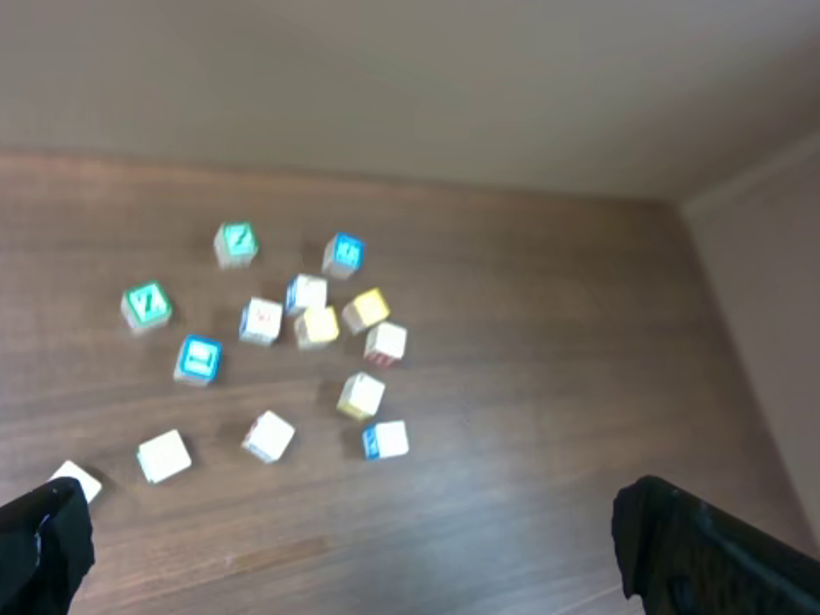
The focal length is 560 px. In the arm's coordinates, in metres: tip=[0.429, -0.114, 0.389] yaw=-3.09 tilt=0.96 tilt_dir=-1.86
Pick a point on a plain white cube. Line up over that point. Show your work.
Plain white cube: pixel (164, 460)
Where the gripper would land: (133, 547)
Error right in the image ~ 0.010 m
Error up in the image ~ 0.063 m
Image right, in the arm's axes = (cos(yaw), sin(yaw)) = (cos(-3.09), sin(-3.09)) = (-0.999, -0.052)
Image up, in the arm's axes = (-sin(yaw), cos(yaw)) = (0.052, -0.999)
Move = error right * image right + error up * image up = 0.010 * (-0.999, -0.052) + 0.063 * (0.052, -0.999) = (-0.007, -0.063) m
New position = tip + move = (0.429, -0.114) + (-0.007, -0.063) = (0.422, -0.177) m
Length of the move = sqrt((-0.007)**2 + (-0.063)**2) = 0.063 m
Lined up to begin with (within 0.02 m)? 0.063 >= 0.02, so no
